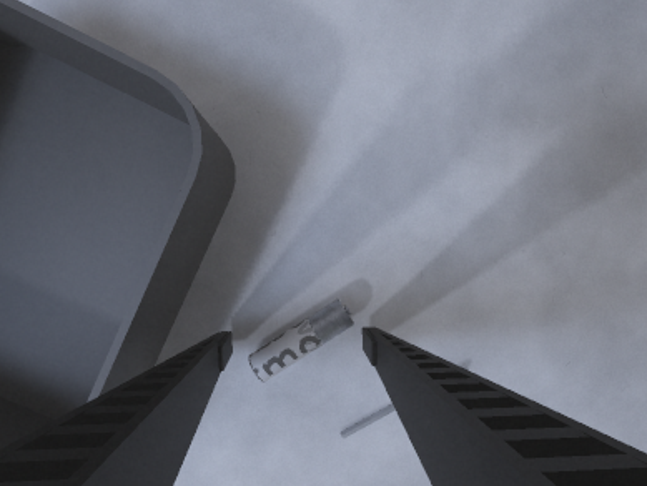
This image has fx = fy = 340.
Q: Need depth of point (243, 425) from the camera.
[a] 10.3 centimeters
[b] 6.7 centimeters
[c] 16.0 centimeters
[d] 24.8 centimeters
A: c
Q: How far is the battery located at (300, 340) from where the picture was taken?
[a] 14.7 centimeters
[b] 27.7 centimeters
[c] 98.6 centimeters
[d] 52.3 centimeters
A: a
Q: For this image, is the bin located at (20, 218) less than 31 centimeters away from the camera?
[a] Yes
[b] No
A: a
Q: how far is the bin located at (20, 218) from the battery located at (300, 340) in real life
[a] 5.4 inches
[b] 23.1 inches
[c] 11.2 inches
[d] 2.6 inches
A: a
